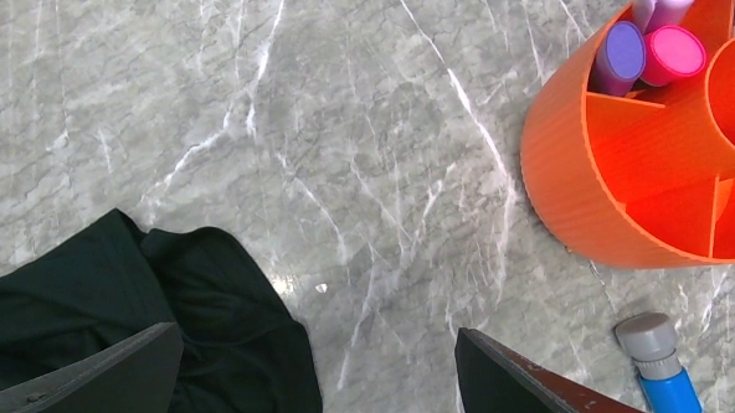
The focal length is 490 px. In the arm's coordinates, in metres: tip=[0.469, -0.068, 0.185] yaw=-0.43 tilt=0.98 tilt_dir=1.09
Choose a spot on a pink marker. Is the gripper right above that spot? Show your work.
Pink marker: at (676, 52)
Where the gripper would land: (309, 330)
Error right in the picture ≈ 0.157 m
Error up in the picture ≈ 0.125 m
Picture right, in the arm's axes = (cos(yaw), sin(yaw)) = (cos(-0.43), sin(-0.43)) = (0.909, -0.417)
Picture up, in the arm's axes = (-sin(yaw), cos(yaw)) = (0.417, 0.909)
Move = error right × picture right + error up × picture up = 0.157 × (0.909, -0.417) + 0.125 × (0.417, 0.909) = (0.195, 0.048) m
Target = tip + move = (0.469, -0.068) + (0.195, 0.048) = (0.664, -0.020) m
Length of the move = √(0.195² + 0.048²) = 0.201 m
Lined up (within 0.02 m)? 0.201 ≥ 0.02, so no
